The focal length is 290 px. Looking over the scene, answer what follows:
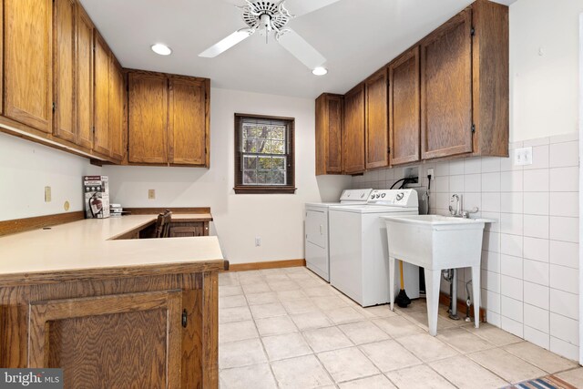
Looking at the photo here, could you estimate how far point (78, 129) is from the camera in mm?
2006

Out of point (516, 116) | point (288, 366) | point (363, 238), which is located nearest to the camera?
point (288, 366)

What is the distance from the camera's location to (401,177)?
331 cm

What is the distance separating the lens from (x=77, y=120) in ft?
6.52

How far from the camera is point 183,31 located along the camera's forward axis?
238 centimetres

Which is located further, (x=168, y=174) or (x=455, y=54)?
(x=168, y=174)

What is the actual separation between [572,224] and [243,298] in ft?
8.53

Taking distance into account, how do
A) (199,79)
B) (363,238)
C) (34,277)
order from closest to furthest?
(34,277) → (363,238) → (199,79)

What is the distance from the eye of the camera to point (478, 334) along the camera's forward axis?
6.84 feet

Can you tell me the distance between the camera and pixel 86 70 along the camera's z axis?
2.14 metres

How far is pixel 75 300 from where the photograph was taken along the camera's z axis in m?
0.87

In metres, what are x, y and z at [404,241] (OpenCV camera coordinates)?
(0.93, 0.39, 2.36)

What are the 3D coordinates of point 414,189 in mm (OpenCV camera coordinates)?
(1233, -46, 2875)

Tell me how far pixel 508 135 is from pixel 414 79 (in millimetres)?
944

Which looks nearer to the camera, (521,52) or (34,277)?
(34,277)

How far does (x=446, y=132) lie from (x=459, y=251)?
95cm

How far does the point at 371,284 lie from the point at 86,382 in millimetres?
2250

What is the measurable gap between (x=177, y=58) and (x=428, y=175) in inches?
110

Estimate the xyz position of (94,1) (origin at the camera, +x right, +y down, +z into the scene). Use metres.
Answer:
(-1.38, -1.35, 1.99)

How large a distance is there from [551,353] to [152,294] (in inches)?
94.3

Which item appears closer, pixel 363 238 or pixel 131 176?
pixel 363 238

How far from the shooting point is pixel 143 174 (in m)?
3.44

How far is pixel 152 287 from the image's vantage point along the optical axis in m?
0.95
